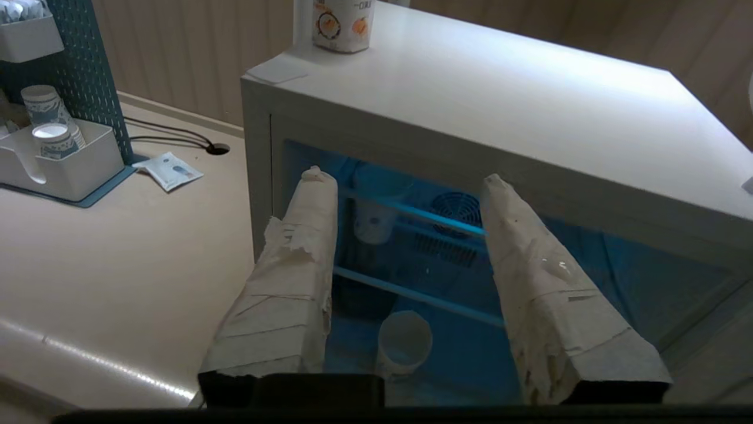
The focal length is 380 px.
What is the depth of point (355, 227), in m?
0.51
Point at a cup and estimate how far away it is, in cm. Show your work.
Position in the image: (50, 134)
Endpoints: (46, 123), (63, 158)
Apparent size = √((63 − 46)² + (158 − 123)²) = 39 px
Actual size ≈ 7.1 cm
Distance = focal length × actual size ÷ apparent size = 380 × 7.1 ÷ 39 = 69.2 cm
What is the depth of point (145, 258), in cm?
69.9
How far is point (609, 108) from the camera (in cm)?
31.7
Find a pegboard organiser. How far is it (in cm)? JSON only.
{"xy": [74, 69], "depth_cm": 75.4}
